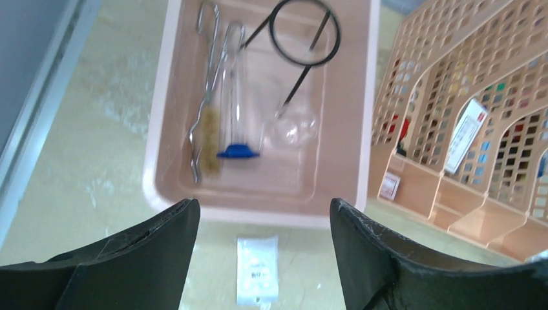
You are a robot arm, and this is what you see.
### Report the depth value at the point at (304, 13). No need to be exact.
about 38 cm

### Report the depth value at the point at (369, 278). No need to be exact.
about 9 cm

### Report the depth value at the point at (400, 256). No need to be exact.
about 7 cm

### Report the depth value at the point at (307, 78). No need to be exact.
about 43 cm

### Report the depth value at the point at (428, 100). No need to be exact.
about 46 cm

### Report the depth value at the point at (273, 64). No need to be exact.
about 42 cm

